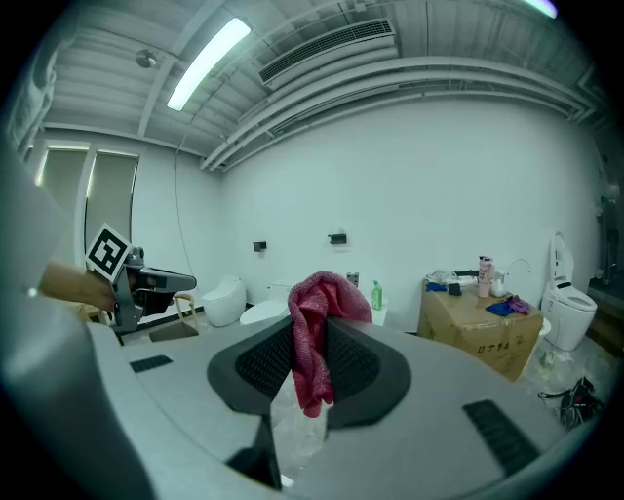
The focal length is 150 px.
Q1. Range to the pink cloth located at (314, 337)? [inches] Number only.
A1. 3.9

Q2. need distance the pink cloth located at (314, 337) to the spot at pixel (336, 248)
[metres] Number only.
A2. 1.346

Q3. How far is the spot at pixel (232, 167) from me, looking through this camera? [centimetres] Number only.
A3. 216.3

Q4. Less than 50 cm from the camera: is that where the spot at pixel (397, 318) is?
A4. No.

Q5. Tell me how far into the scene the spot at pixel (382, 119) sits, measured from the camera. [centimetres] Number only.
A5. 107.7

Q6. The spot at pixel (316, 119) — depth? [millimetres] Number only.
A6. 1340

